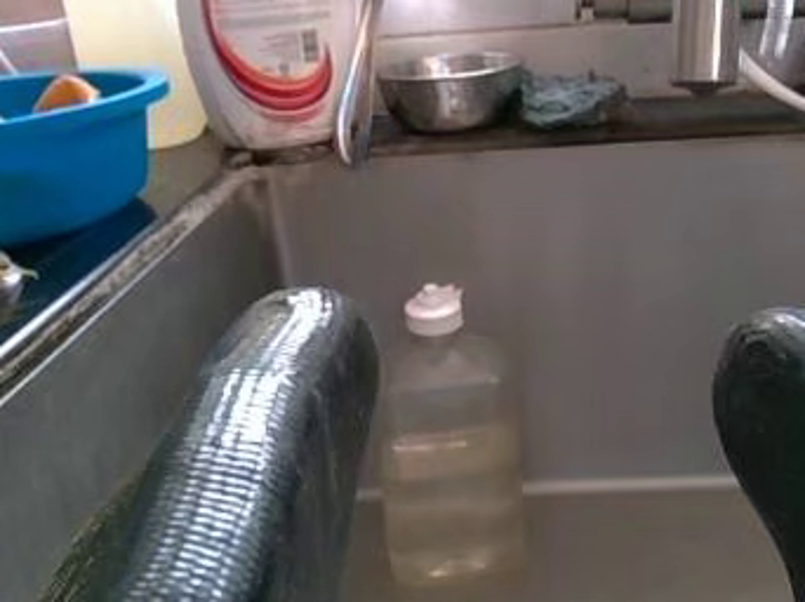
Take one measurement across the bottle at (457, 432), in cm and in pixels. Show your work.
Physical size ≈ 7.2 cm
Opposite edges: (387, 438), (516, 428)
Size in pixels = √((516 − 387)² + (438 − 428)²) = 129 px
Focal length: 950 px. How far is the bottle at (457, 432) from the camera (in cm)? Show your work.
Depth = focal length × physical size ÷ size in pixels = 950 × 7.2 ÷ 129 = 53.0 cm
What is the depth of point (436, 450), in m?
0.503
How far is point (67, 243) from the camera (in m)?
0.384
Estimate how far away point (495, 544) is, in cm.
52.6
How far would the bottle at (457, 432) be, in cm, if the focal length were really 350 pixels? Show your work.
Depth = focal length × physical size ÷ size in pixels = 350 × 7.2 ÷ 129 = 19.5 cm
